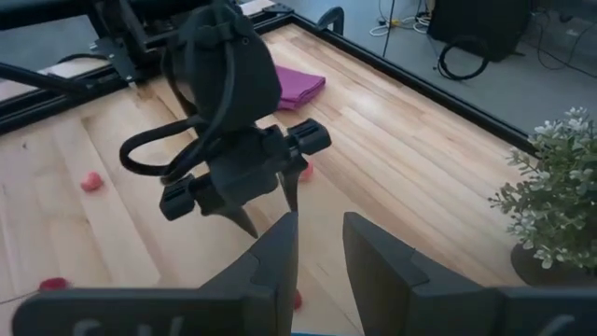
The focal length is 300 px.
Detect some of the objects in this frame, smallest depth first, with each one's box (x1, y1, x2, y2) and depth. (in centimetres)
- potted plant: [489, 107, 597, 286]; 25.2 cm
- small red object: [80, 172, 104, 192]; 43.1 cm
- purple folded cloth: [276, 66, 326, 110]; 54.6 cm

